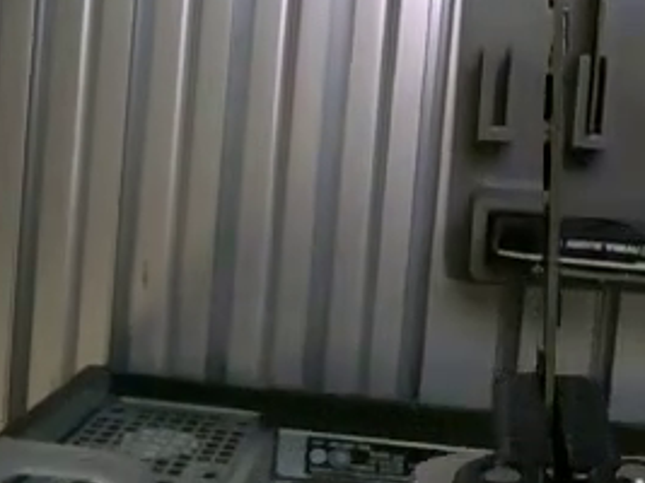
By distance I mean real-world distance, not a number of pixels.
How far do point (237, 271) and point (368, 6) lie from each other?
0.120 m

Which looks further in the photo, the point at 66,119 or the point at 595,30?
the point at 66,119

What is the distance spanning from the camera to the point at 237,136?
0.392 meters

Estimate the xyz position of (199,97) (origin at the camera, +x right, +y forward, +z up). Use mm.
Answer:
(-49, 389, 58)

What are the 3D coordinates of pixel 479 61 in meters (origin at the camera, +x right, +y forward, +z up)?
(0.062, 0.369, 0.071)

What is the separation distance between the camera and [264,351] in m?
0.403

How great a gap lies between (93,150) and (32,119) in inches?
1.13

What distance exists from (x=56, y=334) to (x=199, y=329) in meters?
0.058

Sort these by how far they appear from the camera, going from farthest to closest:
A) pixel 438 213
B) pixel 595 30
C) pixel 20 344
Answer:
1. pixel 20 344
2. pixel 438 213
3. pixel 595 30

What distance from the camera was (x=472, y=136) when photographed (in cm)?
37.4

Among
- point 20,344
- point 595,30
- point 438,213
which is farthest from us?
point 20,344

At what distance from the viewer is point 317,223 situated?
0.392m

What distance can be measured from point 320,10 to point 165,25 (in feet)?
0.204

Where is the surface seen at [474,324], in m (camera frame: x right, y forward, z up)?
(0.062, 0.391, -0.034)

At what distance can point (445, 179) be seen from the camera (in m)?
0.381

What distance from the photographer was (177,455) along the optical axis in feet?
1.190

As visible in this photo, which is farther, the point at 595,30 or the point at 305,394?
the point at 305,394

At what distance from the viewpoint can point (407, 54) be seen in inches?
14.82

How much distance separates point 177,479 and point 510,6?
0.691 ft

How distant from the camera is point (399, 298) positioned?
392 mm

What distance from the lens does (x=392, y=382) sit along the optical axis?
398 mm

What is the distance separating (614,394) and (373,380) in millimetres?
99

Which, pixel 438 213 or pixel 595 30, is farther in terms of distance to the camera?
pixel 438 213
